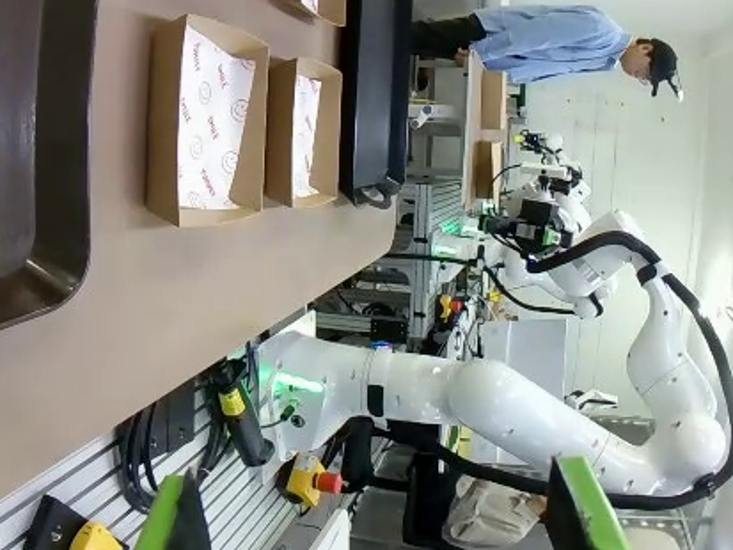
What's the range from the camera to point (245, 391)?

about 33.2 inches

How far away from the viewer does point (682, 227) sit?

about 180.0 inches

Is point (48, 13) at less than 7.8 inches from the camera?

no

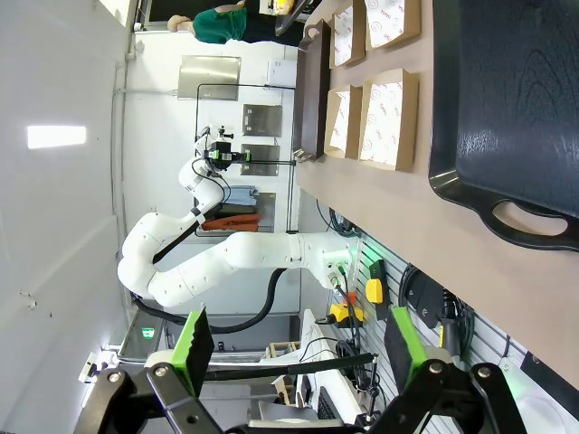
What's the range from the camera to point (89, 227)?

about 119.5 inches

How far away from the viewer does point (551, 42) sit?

about 7.2 inches

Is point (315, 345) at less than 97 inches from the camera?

yes

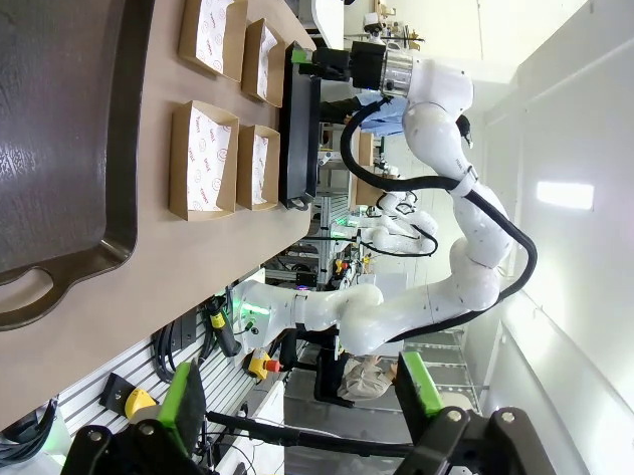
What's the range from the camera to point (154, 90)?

about 14.2 inches

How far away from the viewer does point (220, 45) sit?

about 18.9 inches

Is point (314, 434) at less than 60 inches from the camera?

yes

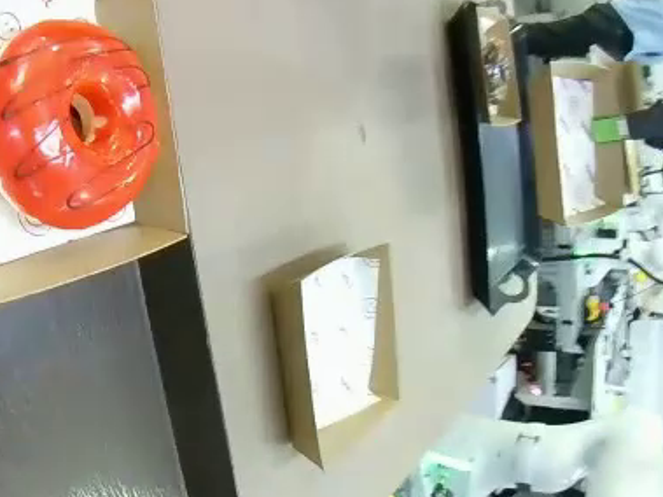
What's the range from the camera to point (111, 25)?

about 11.6 inches

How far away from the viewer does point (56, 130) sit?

about 9.4 inches

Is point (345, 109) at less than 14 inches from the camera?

no

